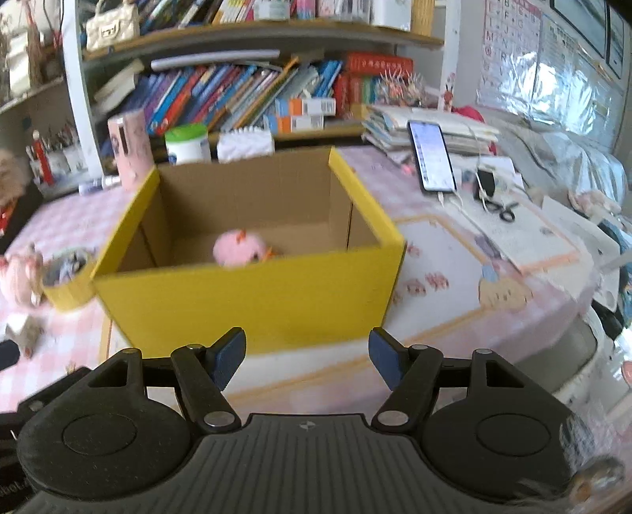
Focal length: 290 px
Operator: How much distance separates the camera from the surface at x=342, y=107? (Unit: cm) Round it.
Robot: approx. 75cm
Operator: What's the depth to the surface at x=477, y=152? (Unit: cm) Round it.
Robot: approx. 56cm
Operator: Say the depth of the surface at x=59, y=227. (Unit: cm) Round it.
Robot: approx. 46cm
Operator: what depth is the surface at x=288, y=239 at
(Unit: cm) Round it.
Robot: approx. 42cm
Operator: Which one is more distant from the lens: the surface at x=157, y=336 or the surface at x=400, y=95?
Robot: the surface at x=400, y=95
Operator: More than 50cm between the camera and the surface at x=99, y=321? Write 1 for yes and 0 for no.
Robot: 0
